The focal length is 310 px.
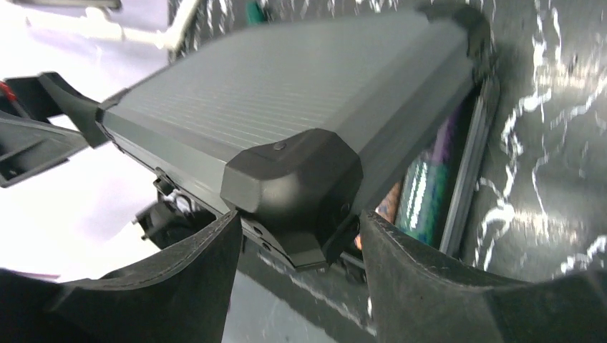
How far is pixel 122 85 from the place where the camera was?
735 mm

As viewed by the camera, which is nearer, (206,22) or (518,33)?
(518,33)

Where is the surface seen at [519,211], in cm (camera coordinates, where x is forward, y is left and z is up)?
(27.2, -19.0, -3.2)

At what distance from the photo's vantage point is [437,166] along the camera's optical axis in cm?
27.8

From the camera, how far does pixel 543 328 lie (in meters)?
0.04

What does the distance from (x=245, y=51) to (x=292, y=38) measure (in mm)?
51

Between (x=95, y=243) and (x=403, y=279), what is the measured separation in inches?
35.49

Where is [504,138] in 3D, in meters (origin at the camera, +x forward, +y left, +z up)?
(0.275, -0.179, 0.032)

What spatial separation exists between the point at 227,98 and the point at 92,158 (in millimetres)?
681

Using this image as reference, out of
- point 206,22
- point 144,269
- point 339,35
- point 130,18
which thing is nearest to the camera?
point 144,269

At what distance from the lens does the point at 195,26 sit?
2.134ft

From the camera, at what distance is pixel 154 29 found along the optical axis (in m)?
0.73

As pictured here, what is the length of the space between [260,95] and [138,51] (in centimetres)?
69.4

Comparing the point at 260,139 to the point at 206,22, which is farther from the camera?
the point at 206,22

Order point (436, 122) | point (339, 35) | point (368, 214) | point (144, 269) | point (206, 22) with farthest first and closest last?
point (206, 22) → point (339, 35) → point (436, 122) → point (368, 214) → point (144, 269)

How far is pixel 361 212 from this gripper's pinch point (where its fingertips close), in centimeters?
2.9

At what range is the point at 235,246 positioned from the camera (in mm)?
134

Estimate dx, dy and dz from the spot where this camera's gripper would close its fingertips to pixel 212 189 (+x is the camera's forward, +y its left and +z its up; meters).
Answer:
(0.011, 0.045, 0.012)

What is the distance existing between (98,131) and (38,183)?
0.45m

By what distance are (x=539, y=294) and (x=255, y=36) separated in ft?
1.17

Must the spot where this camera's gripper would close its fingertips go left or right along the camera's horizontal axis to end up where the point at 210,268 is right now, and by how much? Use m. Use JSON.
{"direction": "left", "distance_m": 0.028}

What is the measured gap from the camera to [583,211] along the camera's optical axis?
241 millimetres

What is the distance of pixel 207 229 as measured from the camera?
4.50 inches

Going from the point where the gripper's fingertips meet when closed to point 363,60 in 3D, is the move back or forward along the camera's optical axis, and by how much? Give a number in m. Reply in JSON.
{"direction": "forward", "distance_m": 0.046}

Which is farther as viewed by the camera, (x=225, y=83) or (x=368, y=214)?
(x=225, y=83)

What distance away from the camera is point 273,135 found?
160 millimetres

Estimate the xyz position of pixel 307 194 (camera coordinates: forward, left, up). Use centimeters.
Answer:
(12.6, -0.1, -0.8)
